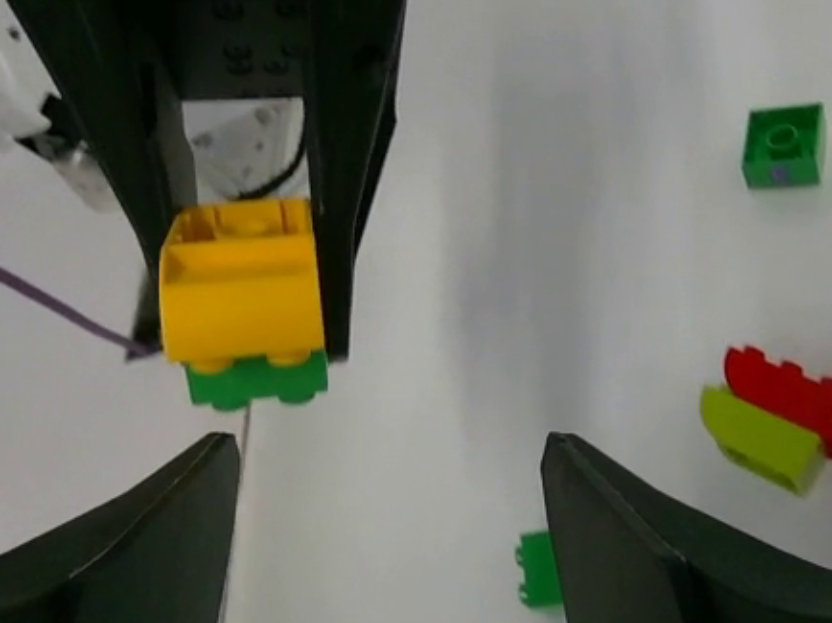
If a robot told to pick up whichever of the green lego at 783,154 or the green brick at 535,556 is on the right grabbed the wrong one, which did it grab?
the green brick
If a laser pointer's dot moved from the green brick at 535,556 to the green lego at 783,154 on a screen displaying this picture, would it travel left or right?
right
